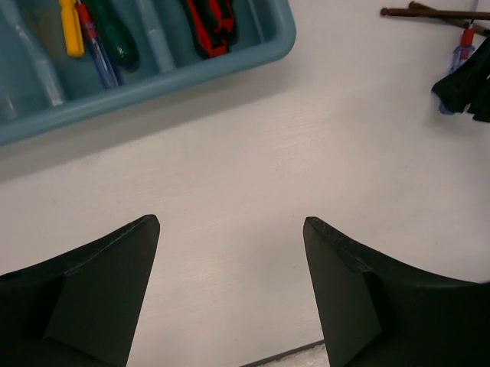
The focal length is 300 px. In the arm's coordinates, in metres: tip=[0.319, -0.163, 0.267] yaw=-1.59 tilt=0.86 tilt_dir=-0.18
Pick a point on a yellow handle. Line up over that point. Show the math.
Yellow handle: pixel (75, 50)
Spot straight below the gripper: (202, 193)
Offset right in the picture ≈ -0.141 m
Offset up in the picture ≈ 0.160 m
Picture right, in the arm's axes = (cos(yaw), sin(yaw)) = (cos(-1.59), sin(-1.59)) = (-0.019, -1.000)
Picture up, in the arm's axes = (-sin(yaw), cos(yaw)) = (1.000, -0.019)
Move = offset right · picture right + offset up · picture up = -0.141 · (-0.019, -1.000) + 0.160 · (1.000, -0.019) = (0.163, 0.138) m
Goal = tip + move = (0.319, -0.163) + (0.163, 0.138) = (0.482, -0.025) m
Length of the move = √(0.163² + 0.138²) = 0.214 m
Lined up before moving (within 0.02 m)? 0.214 ≥ 0.02, so no
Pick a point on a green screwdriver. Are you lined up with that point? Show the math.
Green screwdriver: pixel (118, 40)
Spot straight below the gripper: (202, 193)
Offset right in the picture ≈ -0.095 m
Offset up in the picture ≈ 0.174 m
Picture right, in the arm's axes = (cos(yaw), sin(yaw)) = (cos(-1.59), sin(-1.59)) = (-0.019, -1.000)
Picture up, in the arm's axes = (-sin(yaw), cos(yaw)) = (1.000, -0.019)
Move = offset right · picture right + offset up · picture up = -0.095 · (-0.019, -1.000) + 0.174 · (1.000, -0.019) = (0.176, 0.092) m
Goal = tip + move = (0.319, -0.163) + (0.176, 0.092) = (0.495, -0.071) m
Length of the move = √(0.176² + 0.092²) = 0.199 m
Lined up (within 0.02 m)? 0.199 ≥ 0.02, so no
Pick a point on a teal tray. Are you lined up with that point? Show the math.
Teal tray: pixel (51, 91)
Spot straight below the gripper: (202, 193)
Offset right in the picture ≈ -0.158 m
Offset up in the picture ≈ 0.110 m
Picture right, in the arm's axes = (cos(yaw), sin(yaw)) = (cos(-1.59), sin(-1.59)) = (-0.019, -1.000)
Picture up, in the arm's axes = (-sin(yaw), cos(yaw)) = (1.000, -0.019)
Move = offset right · picture right + offset up · picture up = -0.158 · (-0.019, -1.000) + 0.110 · (1.000, -0.019) = (0.113, 0.156) m
Goal = tip + move = (0.319, -0.163) + (0.113, 0.156) = (0.432, -0.007) m
Length of the move = √(0.113² + 0.156²) = 0.193 m
Lined up (within 0.02 m)? 0.193 ≥ 0.02, so no
